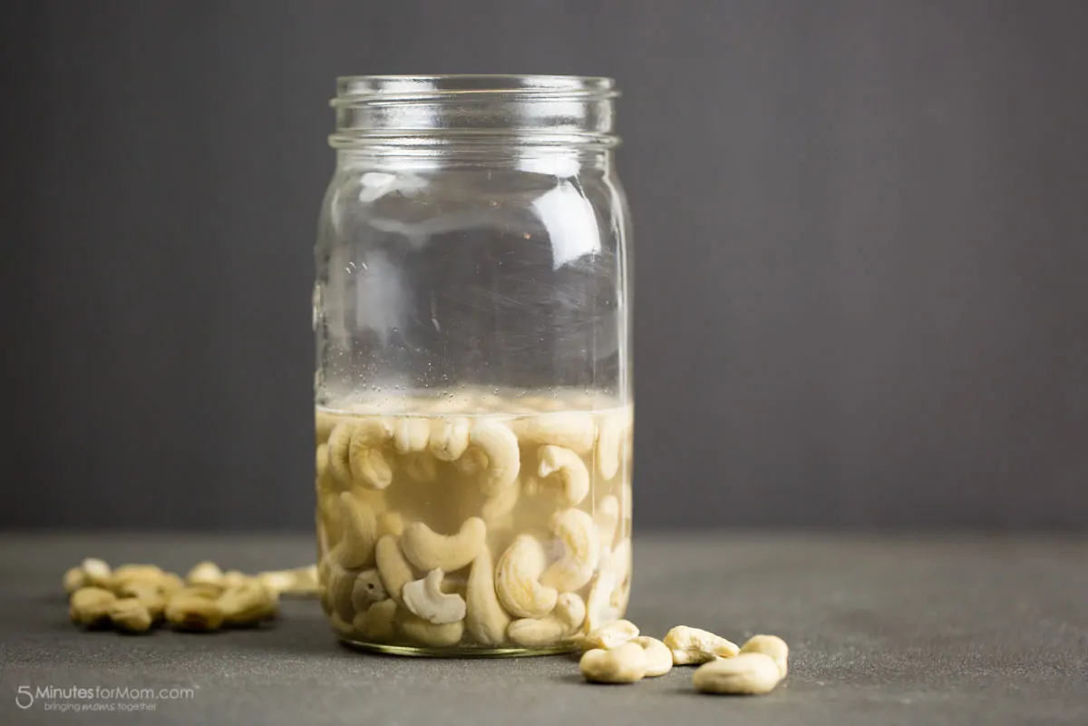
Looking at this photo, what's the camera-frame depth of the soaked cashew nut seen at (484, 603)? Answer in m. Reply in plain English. It's about 0.678m away.
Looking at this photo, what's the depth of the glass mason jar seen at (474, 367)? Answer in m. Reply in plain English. It's about 0.697m away.
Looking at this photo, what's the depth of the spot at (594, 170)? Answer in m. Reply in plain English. It's about 0.720m away.
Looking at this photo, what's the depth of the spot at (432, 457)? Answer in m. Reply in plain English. It's about 0.680m away.
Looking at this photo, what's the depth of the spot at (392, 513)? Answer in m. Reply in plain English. It's about 0.685m away.
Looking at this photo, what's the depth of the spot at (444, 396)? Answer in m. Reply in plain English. It's about 0.696m away.
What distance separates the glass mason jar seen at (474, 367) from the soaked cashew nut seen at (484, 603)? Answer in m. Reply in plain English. It's about 0.071m.
